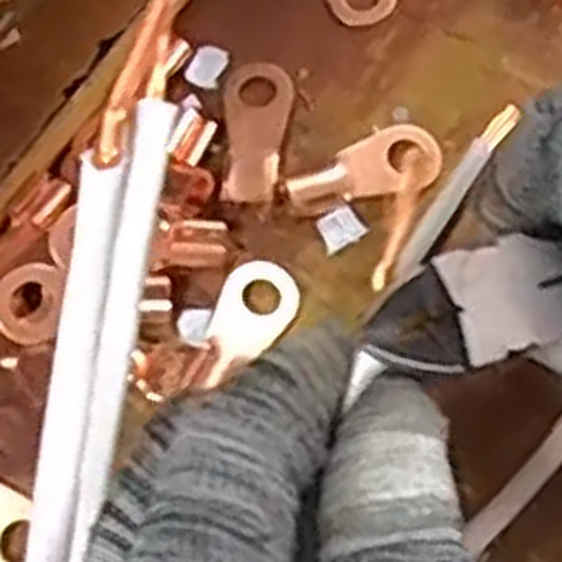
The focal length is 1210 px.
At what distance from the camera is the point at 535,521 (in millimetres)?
286

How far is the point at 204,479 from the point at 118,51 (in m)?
0.167

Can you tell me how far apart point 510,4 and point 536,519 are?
0.139 m

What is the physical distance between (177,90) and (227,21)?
0.025m

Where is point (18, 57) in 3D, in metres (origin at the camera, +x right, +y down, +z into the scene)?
(-0.068, -0.058, 0.317)

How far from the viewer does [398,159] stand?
1.025 ft

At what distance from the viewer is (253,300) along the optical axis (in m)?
0.307

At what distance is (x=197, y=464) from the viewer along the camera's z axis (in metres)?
0.182

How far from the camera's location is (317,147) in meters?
0.320

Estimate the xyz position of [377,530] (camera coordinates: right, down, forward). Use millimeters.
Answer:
(15, 37, 183)

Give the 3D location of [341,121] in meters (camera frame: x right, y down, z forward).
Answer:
(0.016, -0.042, 0.321)

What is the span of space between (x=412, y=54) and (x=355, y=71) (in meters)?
0.016

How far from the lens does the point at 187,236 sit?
0.308 m

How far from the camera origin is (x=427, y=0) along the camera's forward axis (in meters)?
0.331

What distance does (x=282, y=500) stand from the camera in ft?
0.599

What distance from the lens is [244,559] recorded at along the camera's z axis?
0.578 feet
